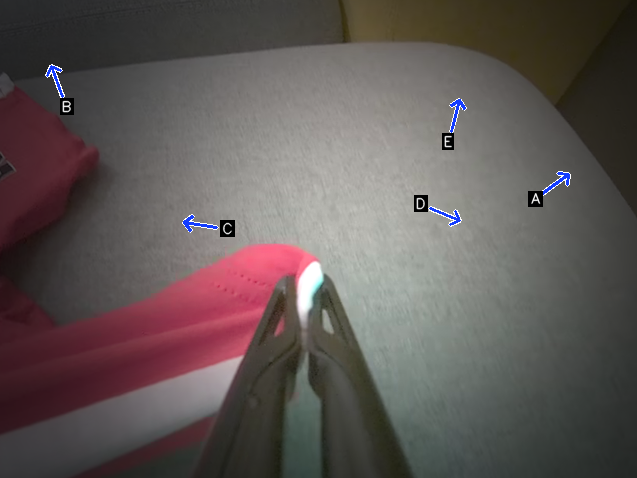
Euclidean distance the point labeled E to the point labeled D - 11 centimetres.
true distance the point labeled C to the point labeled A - 24 centimetres.
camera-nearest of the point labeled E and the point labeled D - The point labeled D.
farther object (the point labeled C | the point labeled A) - The point labeled A.
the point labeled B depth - 40 centimetres.
